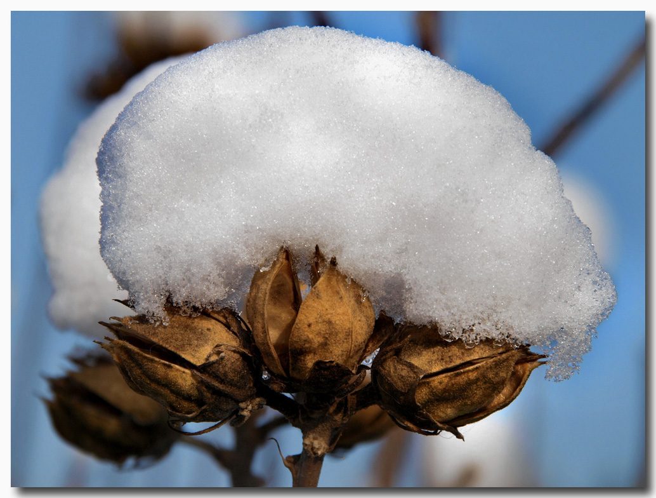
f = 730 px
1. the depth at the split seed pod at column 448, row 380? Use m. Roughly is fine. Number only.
0.10
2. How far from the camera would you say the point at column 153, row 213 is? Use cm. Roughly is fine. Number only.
10
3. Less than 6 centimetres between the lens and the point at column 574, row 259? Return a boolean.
False
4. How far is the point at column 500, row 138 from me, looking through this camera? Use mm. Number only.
99
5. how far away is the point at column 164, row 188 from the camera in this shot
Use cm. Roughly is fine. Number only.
10
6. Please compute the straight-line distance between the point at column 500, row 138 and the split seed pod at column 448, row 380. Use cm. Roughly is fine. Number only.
3
